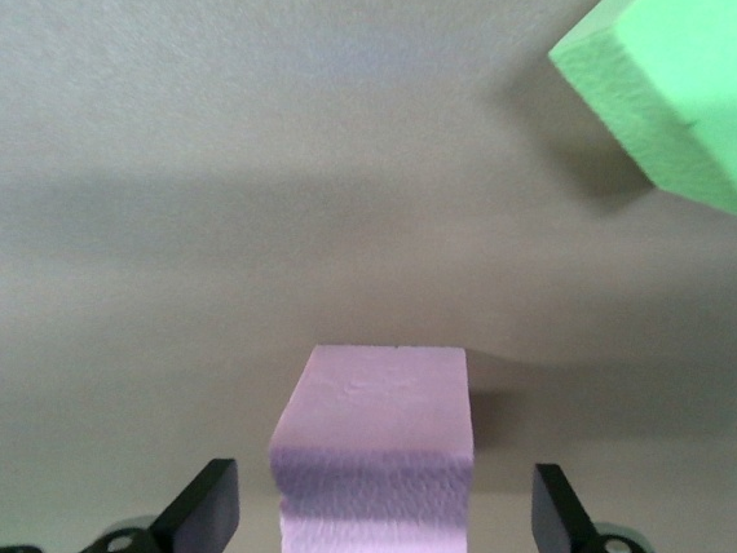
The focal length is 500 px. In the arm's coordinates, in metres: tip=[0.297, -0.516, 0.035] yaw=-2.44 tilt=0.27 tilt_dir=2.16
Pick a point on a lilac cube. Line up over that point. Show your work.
Lilac cube: pixel (375, 495)
Spot straight below the gripper: (386, 489)
Error right in the image ~ -0.001 m
Error up in the image ~ 0.015 m
Image right, in the arm's axes = (cos(yaw), sin(yaw)) = (cos(-2.44), sin(-2.44)) = (-0.764, -0.645)
Image up, in the arm's axes = (-sin(yaw), cos(yaw)) = (0.645, -0.764)
Move = error right * image right + error up * image up = -0.001 * (-0.764, -0.645) + 0.015 * (0.645, -0.764) = (0.010, -0.011) m
Goal = tip + move = (0.297, -0.516) + (0.010, -0.011) = (0.307, -0.527) m
Distance to move = sqrt(0.010**2 + (-0.011)**2) = 0.015 m
Lined up already (within 0.02 m)? 0.015 < 0.02, so yes
